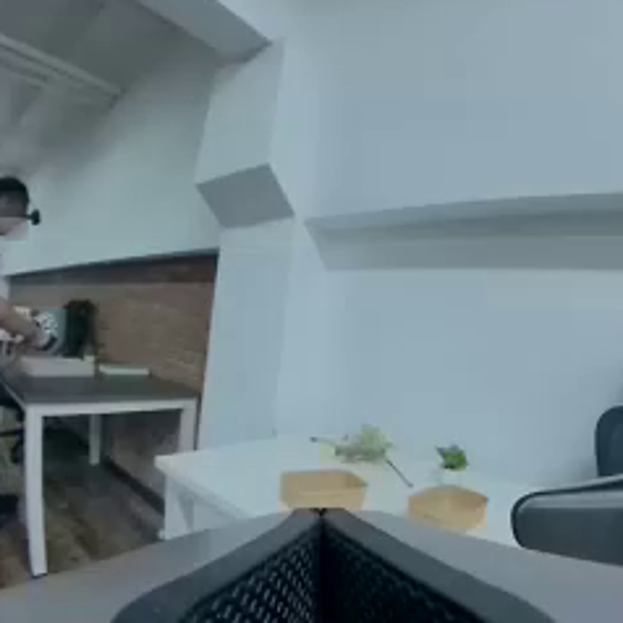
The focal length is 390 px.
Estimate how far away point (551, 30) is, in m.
0.89
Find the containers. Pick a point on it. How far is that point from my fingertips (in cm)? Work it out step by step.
Where the fingertips would meet: at (341, 494), depth ≈ 11.0 cm
Containers: at (328, 490), depth ≈ 73.4 cm
Ahead = object depth − fingertip depth = 73.4 − 11.0 = 62.4 cm
Right of the fingertips ≈ 1.9 cm
Down from the fingertips ≈ 29.6 cm
Distance = √(ahead² + right² + down²) = √(62.4² + 1.9² + 29.6²) = 69.1 cm
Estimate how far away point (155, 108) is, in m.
2.29
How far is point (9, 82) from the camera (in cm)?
287.8
